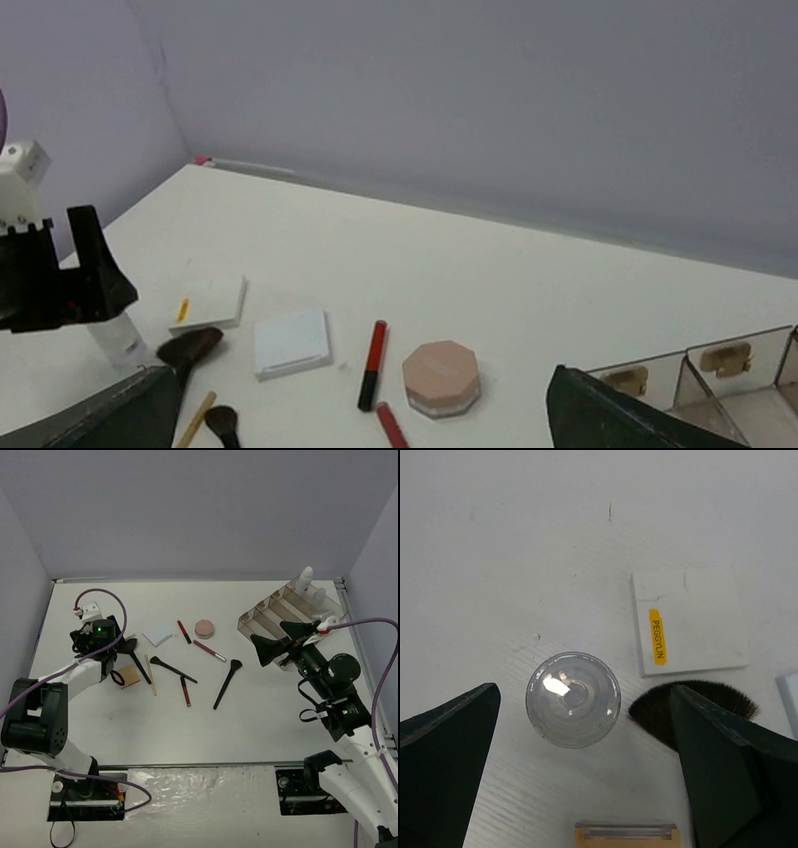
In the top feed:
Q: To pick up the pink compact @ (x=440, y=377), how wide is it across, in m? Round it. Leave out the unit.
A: 0.06
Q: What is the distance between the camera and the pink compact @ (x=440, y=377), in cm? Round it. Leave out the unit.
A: 52
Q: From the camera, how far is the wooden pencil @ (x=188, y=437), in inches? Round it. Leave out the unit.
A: 22
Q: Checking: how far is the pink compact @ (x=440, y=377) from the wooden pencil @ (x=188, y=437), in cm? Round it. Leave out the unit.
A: 23
